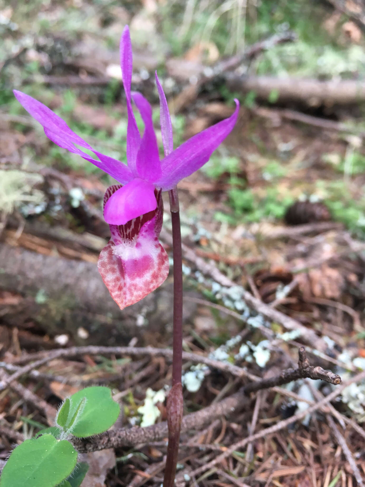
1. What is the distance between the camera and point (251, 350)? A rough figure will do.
about 13 cm
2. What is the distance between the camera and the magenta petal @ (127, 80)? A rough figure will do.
about 9 cm
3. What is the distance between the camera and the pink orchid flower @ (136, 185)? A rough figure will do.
about 9 cm
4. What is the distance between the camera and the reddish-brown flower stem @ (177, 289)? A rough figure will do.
about 9 cm
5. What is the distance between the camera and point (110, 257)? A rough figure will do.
about 9 cm
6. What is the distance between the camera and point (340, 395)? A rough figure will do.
about 13 cm
